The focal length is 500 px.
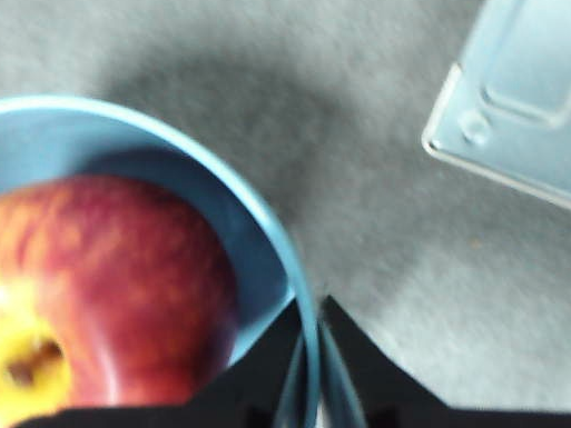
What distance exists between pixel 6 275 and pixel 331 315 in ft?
0.229

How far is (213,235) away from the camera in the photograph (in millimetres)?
137

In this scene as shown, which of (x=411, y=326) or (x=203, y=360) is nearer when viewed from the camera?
(x=203, y=360)

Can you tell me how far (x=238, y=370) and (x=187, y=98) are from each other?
99 mm

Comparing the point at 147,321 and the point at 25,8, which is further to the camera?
the point at 25,8

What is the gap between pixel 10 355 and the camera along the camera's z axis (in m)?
0.117

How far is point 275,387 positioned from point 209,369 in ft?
0.129

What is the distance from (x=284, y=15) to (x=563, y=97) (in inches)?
3.33

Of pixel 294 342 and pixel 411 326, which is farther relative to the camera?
pixel 411 326

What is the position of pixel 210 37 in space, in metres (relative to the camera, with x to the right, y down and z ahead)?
(-0.023, -0.055, 0.158)

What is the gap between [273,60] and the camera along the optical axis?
154 millimetres

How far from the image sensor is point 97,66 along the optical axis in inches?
6.60

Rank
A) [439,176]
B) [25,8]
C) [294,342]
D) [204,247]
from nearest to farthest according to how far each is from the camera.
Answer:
[294,342] → [204,247] → [439,176] → [25,8]

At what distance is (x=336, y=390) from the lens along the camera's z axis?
9.4 centimetres

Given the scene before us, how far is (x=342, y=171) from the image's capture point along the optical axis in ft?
0.510

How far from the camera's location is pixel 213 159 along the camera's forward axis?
106 millimetres

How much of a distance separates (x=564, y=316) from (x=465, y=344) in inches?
1.20

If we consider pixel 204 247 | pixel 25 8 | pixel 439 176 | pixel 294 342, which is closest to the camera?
pixel 294 342

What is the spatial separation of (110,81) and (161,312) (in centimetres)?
9.1

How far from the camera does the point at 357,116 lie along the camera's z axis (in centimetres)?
15.2

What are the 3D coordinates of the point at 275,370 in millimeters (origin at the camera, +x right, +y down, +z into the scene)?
(-2, 28, 91)

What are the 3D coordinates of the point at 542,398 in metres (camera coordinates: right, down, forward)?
(0.080, 0.058, 0.154)

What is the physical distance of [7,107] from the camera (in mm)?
117
